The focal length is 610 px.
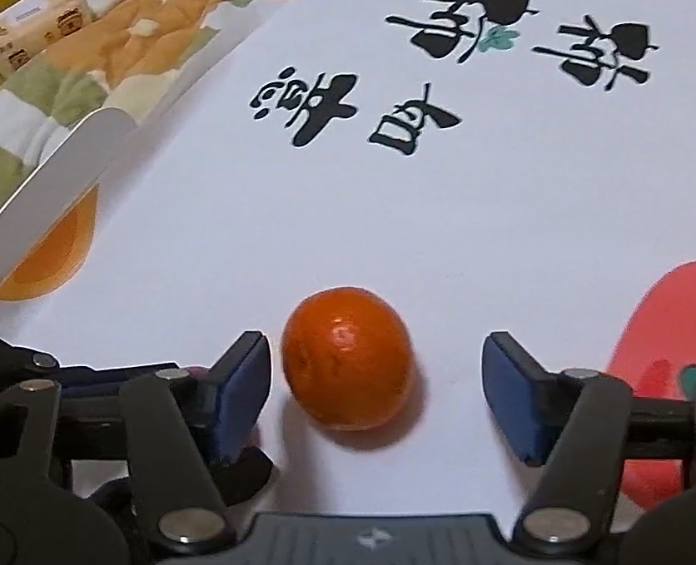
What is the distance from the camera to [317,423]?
0.181 meters

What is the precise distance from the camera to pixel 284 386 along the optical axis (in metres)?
0.191

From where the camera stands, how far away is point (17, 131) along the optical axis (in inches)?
26.31

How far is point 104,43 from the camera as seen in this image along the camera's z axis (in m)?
0.720

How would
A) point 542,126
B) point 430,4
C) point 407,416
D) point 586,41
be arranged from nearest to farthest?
point 407,416 < point 542,126 < point 586,41 < point 430,4

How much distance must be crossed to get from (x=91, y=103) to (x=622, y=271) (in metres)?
0.662

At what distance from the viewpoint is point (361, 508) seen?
0.163m

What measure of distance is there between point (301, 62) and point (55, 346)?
0.564ft

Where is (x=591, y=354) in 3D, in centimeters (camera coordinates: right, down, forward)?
(7.0, 2.2, 16.9)

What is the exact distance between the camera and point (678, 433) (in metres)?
0.085

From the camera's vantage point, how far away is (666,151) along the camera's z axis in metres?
0.200

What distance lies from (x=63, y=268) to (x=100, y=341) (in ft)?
0.148

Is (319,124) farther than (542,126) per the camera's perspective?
Yes

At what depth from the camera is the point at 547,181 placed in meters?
0.207

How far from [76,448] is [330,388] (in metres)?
0.075

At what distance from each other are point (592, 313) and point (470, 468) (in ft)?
0.193

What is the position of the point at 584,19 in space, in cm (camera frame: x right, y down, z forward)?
(10.9, -11.9, 25.2)

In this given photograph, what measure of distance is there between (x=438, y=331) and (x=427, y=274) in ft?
0.071

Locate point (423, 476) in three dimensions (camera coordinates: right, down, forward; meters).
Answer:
(0.020, 0.054, 0.164)

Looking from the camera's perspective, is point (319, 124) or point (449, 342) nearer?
point (449, 342)

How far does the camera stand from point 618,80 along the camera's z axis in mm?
225

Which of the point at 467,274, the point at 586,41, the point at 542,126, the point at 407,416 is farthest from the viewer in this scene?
the point at 586,41

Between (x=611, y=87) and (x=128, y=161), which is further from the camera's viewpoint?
(x=128, y=161)
